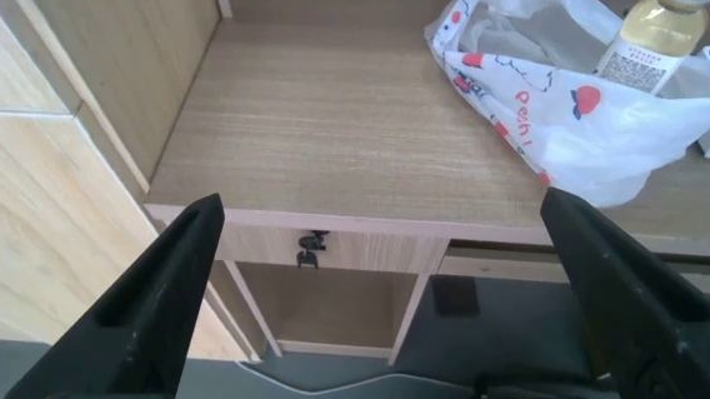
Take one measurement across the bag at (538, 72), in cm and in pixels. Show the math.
True span ≈ 29.0 cm
Edges: (438, 18), (684, 151)
Span in the image = √((684 - 438)² + (151 - 18)²) = 280 px
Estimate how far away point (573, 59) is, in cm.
49.1
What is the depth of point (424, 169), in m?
0.426
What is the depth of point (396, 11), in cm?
58.3
